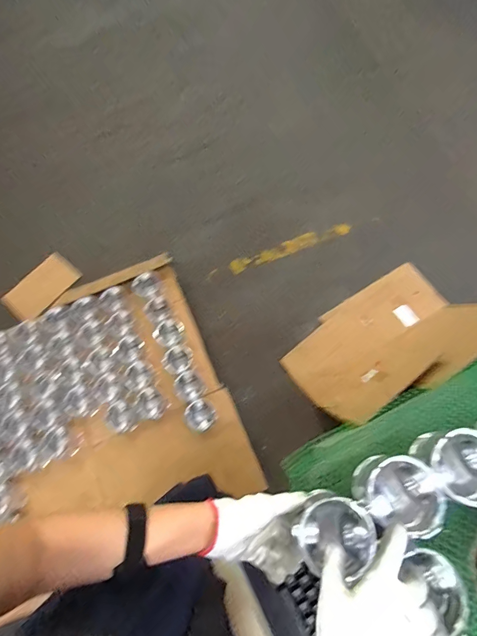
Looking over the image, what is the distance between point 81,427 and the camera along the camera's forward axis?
1270 mm

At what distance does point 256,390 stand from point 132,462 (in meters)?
0.509

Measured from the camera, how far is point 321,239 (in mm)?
1590

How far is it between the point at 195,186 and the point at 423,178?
1.394 meters

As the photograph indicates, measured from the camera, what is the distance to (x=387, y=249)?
1509 mm

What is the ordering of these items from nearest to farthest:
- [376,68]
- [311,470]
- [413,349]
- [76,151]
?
1. [311,470]
2. [413,349]
3. [76,151]
4. [376,68]

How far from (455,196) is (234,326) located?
1.668 m

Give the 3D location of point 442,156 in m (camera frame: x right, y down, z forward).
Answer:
(1.212, -0.962, 2.110)

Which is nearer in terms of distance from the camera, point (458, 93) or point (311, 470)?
point (311, 470)

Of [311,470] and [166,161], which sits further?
[166,161]

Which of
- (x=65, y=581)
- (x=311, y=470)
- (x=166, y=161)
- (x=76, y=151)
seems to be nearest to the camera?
(x=65, y=581)

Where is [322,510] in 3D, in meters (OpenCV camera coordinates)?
(0.119, 0.273, 0.501)

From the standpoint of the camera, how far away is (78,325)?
1.284 m

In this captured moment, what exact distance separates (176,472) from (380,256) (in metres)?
1.171

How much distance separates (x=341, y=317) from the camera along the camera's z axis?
142.9cm

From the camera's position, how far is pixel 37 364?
123.4 cm

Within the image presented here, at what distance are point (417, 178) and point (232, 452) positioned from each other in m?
1.961

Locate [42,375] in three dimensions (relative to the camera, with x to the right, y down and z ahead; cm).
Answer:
(-67.8, 19.7, 122.5)

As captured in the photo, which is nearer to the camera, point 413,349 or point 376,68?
point 413,349

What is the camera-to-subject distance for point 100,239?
188.3 centimetres

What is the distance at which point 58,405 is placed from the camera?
3.873ft

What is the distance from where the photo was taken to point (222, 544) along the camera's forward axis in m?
0.411

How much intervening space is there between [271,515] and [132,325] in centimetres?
95.7
